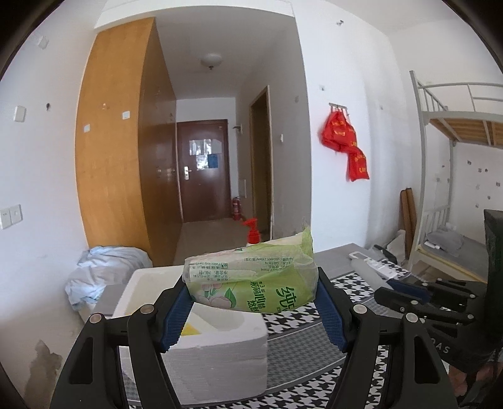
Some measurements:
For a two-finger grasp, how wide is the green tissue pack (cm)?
3.8

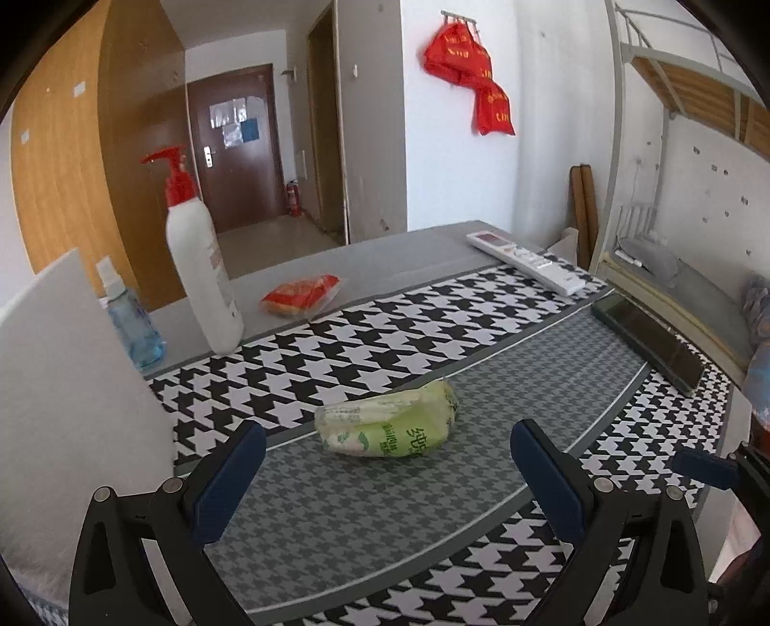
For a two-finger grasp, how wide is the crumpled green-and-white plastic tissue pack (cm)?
3.8

